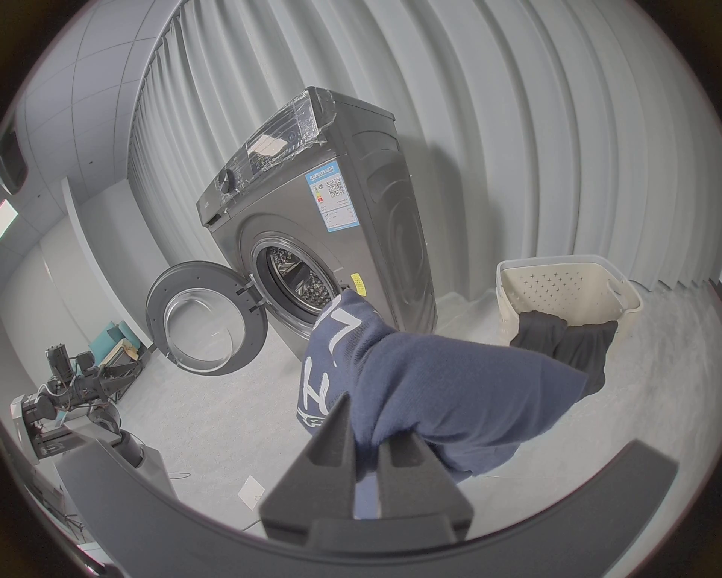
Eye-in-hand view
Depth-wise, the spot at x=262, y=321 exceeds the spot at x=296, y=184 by 35 cm.
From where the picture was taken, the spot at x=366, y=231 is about 33 cm away.
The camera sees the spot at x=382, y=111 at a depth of 41 cm.
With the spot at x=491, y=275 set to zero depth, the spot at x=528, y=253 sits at -20 cm.
